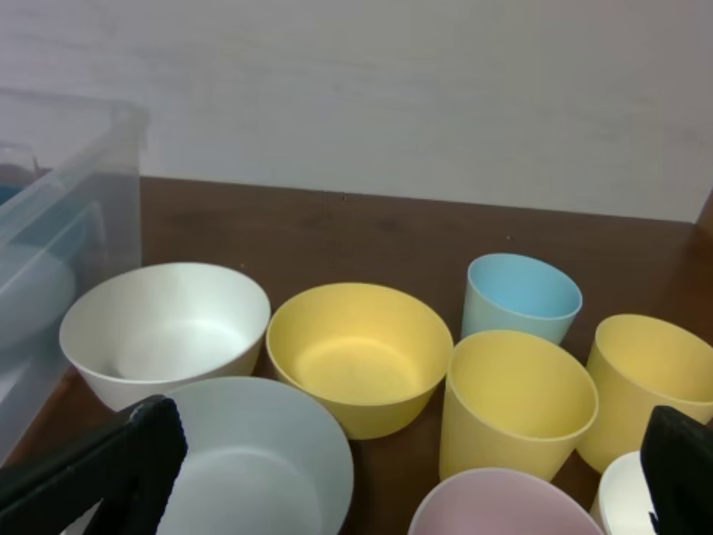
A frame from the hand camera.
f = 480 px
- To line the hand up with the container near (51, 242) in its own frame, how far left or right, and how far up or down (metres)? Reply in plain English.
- To line the gripper up with the container near (51, 242) in its own frame, it should move 0.194 meters to the left and 0.026 meters down.
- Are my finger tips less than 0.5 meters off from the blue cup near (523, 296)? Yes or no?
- yes
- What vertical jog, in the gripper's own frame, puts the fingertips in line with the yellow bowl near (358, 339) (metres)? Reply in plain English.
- You'd move 0.132 meters down.
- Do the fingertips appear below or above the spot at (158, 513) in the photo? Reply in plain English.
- In the photo, the fingertips are above the spot at (158, 513).
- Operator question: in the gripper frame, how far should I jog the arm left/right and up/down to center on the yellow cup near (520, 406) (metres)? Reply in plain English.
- It's 0.067 meters to the right and 0.122 meters down in the gripper's frame.
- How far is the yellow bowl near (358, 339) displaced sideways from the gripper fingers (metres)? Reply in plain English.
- Should be 0.037 meters to the left.
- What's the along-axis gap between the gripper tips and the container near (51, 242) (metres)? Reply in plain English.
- Roughly 0.168 meters.
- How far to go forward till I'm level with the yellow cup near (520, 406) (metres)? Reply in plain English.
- Estimated 0.152 meters.
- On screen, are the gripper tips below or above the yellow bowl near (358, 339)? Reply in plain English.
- In the 2D image, the gripper tips are below the yellow bowl near (358, 339).
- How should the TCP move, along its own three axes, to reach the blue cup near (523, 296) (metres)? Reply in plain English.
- In the end effector's own frame, reaching the blue cup near (523, 296) takes a move of 0.085 meters to the right, 0.096 meters down and 0.240 meters forward.
